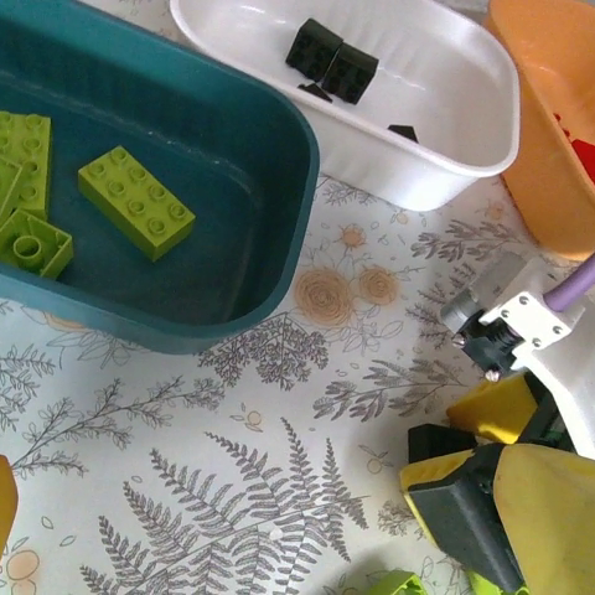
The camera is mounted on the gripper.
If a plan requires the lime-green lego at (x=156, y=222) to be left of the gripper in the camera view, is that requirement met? yes
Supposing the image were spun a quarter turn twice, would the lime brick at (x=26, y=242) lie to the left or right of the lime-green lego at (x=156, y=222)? right
